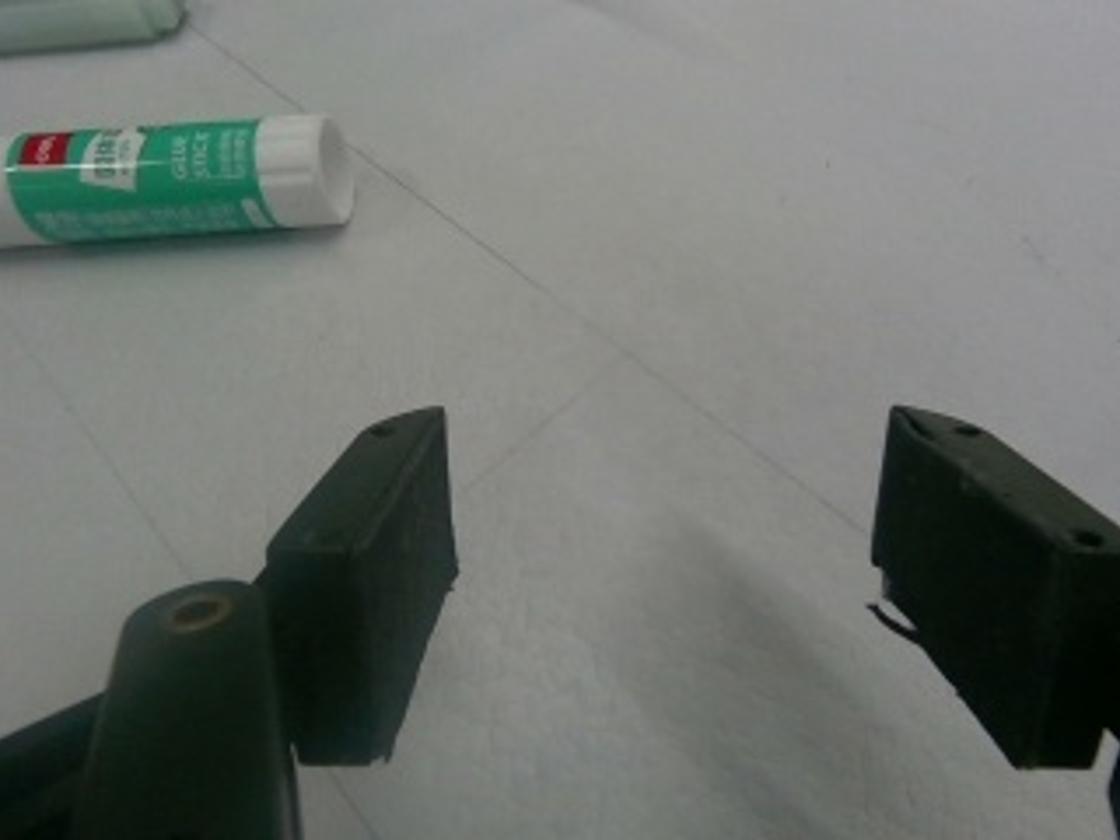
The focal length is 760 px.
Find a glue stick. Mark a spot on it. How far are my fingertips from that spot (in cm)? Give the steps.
Where the fingertips would meet: at (656, 477), depth ≈ 11.2 cm
Glue stick: at (141, 183), depth ≈ 16.8 cm
Ahead = object depth - fingertip depth = 16.8 - 11.2 = 5.6 cm
Right of the fingertips ≈ -11.0 cm
Down from the fingertips ≈ -6.1 cm
Total distance = √(ahead² + right² + down²) = √(5.6² + (-11.0)² + (-6.1)²) = 13.8 cm
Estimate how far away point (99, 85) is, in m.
0.225
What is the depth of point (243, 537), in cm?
14.3
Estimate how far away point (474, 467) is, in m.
0.149
